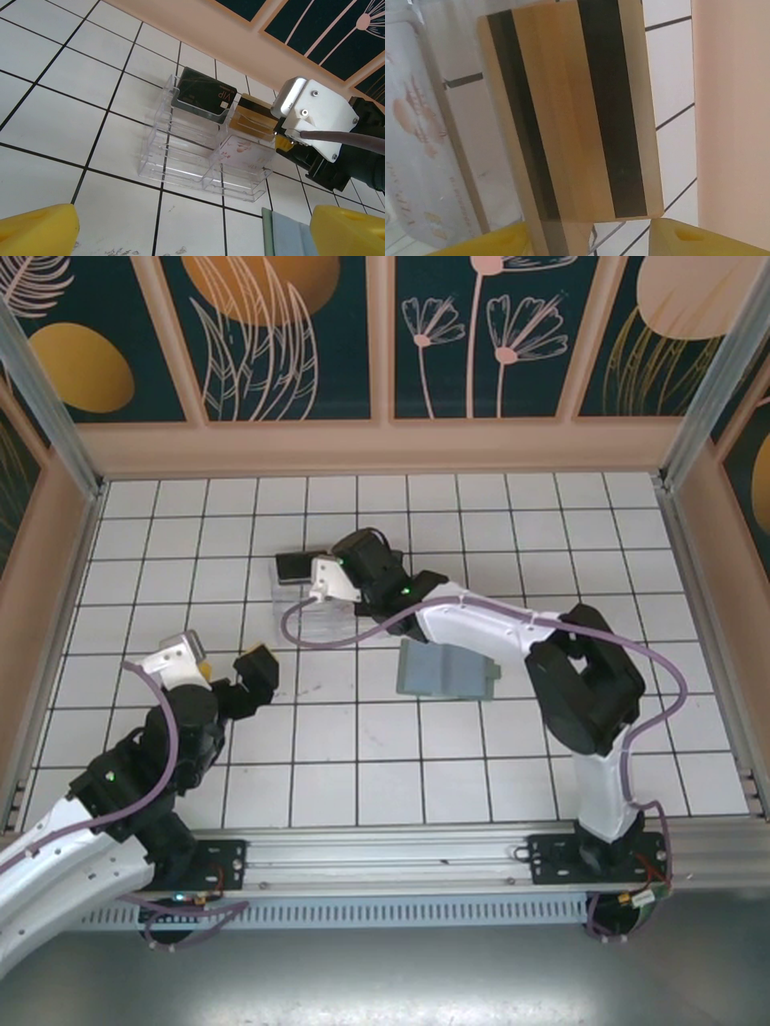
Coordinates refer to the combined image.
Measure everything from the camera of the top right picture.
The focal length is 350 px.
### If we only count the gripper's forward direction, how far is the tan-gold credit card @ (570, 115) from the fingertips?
About 2.8 centimetres.

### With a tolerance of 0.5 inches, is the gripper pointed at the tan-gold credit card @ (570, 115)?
No.

